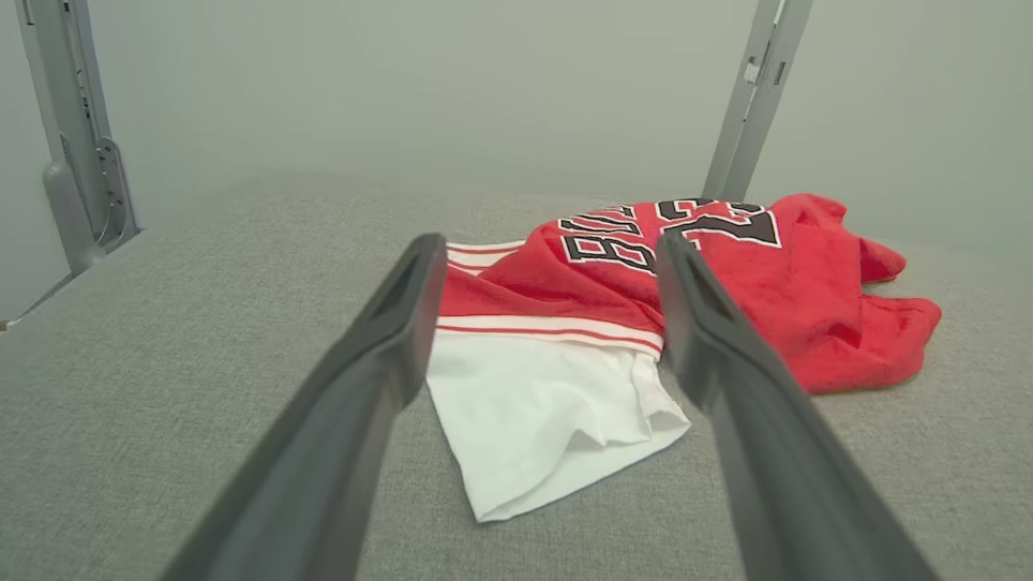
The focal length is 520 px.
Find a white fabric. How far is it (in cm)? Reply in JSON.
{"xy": [556, 407], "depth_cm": 26.9}
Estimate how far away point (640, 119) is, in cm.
81.5
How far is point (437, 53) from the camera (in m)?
0.773
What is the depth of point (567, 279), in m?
0.325
